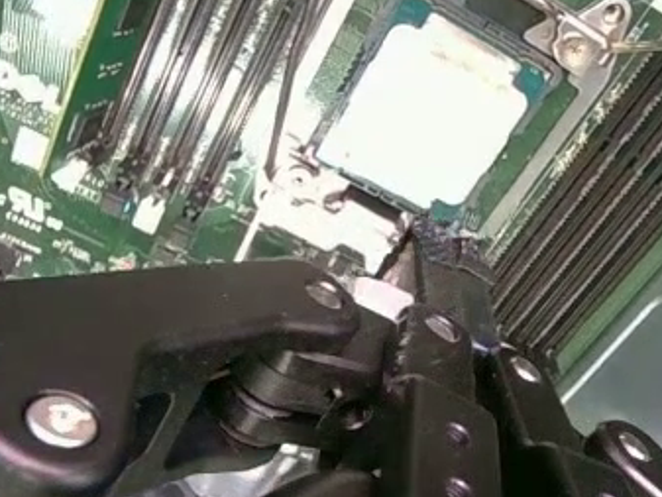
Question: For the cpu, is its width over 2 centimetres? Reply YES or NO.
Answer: YES.

